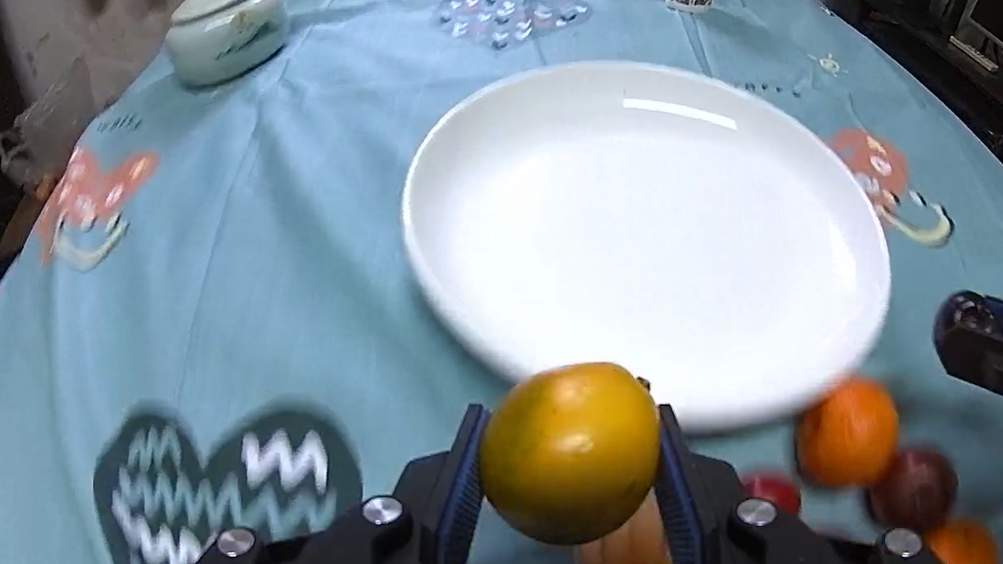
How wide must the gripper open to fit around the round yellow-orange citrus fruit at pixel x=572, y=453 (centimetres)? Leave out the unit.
3.7
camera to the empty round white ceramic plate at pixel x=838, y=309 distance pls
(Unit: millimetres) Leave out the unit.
228
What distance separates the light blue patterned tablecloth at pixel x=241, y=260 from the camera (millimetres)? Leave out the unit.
242
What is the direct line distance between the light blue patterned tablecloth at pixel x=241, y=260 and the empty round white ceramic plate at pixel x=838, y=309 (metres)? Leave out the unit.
0.323
